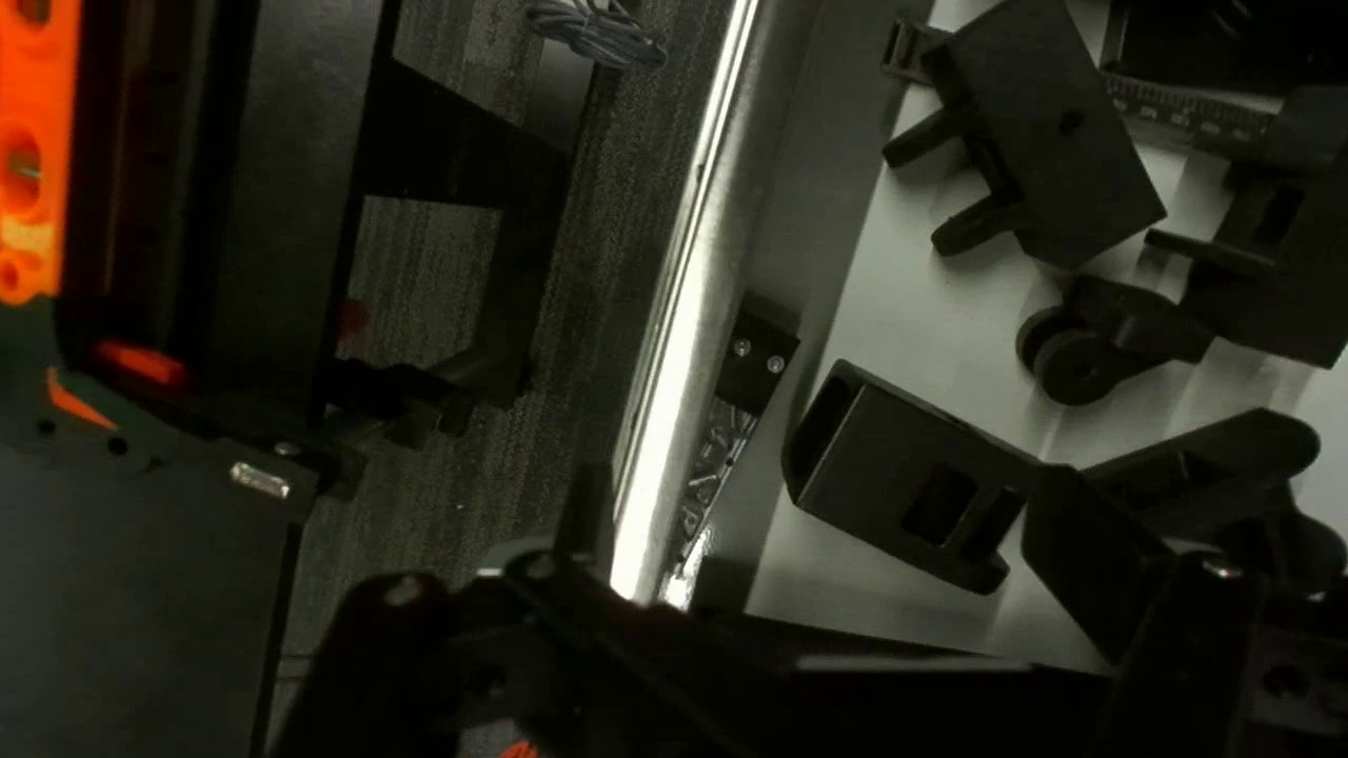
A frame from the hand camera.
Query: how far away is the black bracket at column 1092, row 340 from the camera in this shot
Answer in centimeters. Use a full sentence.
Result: The camera sees the black bracket at column 1092, row 340 at a depth of 24 cm.
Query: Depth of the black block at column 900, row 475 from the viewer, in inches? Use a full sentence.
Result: The black block at column 900, row 475 appears at a camera distance of 9 in.
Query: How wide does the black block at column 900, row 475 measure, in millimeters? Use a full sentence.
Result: The width across the black block at column 900, row 475 works out to 46 mm.
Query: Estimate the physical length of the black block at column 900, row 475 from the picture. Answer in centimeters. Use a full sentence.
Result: The overall length of the black block at column 900, row 475 works out to 7 cm.
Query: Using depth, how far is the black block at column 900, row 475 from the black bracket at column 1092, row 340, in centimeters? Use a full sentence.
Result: The black block at column 900, row 475 and the black bracket at column 1092, row 340 sit about 7 cm from each other.
